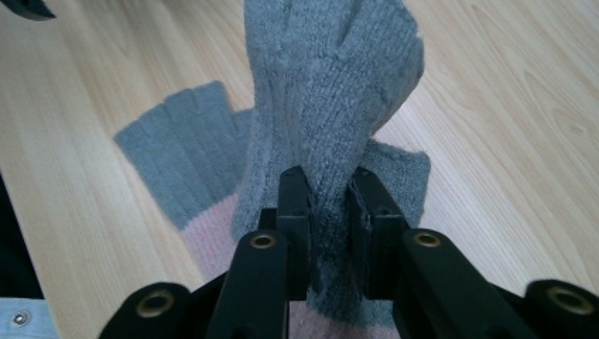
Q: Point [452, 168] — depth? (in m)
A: Around 0.240 metres.
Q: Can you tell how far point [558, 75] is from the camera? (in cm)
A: I'd estimate 26.5 centimetres.
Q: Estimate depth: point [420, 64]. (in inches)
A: Close to 3.8 inches.
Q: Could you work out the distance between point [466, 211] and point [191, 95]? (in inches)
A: approx 9.3 inches
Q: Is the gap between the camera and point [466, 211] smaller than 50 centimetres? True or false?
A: true
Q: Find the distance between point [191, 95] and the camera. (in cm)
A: I'd say 25.0 centimetres.
